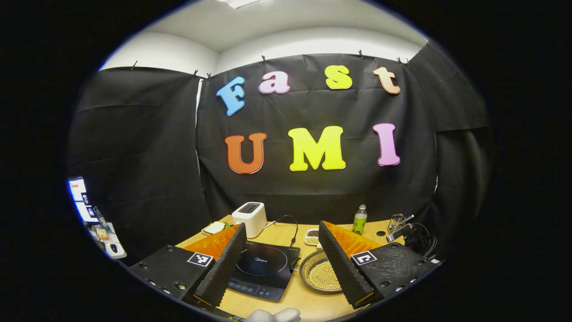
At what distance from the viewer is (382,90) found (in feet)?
2.268

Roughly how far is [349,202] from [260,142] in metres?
0.713

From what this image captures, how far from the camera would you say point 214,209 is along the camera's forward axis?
976 millimetres

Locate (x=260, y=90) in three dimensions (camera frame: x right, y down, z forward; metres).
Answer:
(-0.180, -0.607, 0.912)

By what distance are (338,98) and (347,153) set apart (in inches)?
16.31

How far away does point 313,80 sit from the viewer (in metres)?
0.820

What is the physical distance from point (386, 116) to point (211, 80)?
150.0cm

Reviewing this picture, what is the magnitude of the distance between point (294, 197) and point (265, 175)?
0.795ft

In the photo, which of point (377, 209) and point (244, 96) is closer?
point (377, 209)

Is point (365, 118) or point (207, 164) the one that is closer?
point (365, 118)

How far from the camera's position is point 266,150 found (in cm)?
90.4

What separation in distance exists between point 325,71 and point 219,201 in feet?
4.402

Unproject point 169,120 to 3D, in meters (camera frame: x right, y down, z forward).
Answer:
(-0.827, -0.347, 0.732)

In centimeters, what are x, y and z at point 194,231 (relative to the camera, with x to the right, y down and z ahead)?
(-68.2, 57.8, 80.0)

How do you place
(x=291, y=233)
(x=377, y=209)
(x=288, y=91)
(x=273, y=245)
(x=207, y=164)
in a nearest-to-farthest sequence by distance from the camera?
(x=273, y=245) < (x=291, y=233) < (x=377, y=209) < (x=288, y=91) < (x=207, y=164)

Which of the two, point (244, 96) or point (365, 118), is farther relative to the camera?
point (244, 96)

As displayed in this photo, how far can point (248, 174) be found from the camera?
92.7 cm

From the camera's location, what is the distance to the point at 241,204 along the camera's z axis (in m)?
0.933

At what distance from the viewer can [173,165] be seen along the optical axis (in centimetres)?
76.8

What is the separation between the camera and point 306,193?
0.851 metres

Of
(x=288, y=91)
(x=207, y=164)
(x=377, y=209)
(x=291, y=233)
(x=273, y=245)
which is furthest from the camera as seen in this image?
(x=207, y=164)

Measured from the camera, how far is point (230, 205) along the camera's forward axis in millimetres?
948

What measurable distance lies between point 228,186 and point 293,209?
48.7 cm
